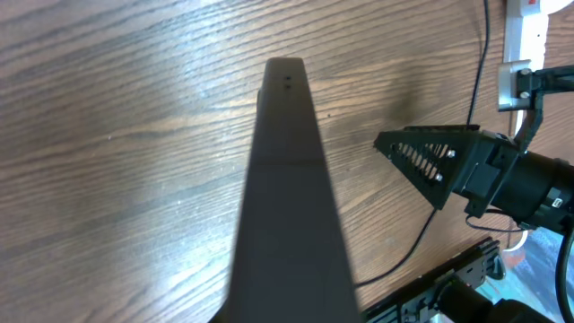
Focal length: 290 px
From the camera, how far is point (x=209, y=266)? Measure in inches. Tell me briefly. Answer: The picture puts point (x=209, y=266) at a depth of 12.9 in.
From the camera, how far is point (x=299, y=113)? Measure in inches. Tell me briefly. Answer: The picture puts point (x=299, y=113) at a depth of 3.1 in.
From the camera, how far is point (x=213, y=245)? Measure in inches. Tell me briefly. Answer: The picture puts point (x=213, y=245) at a depth of 12.7 in.
